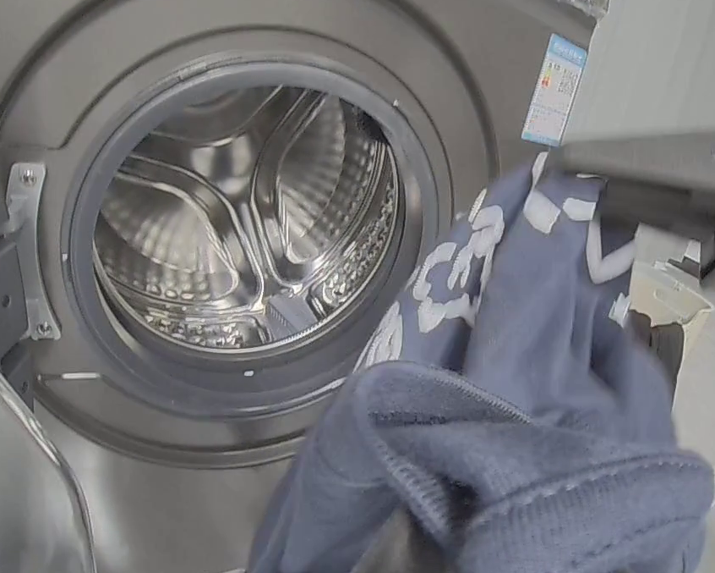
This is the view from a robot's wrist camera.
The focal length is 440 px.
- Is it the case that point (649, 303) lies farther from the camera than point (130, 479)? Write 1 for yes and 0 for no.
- 1
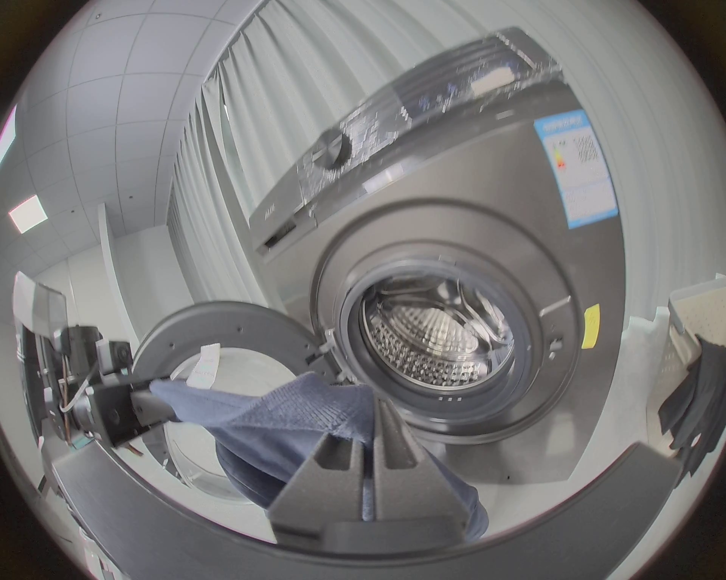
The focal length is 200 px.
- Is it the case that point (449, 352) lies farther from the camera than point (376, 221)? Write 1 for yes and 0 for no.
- 1
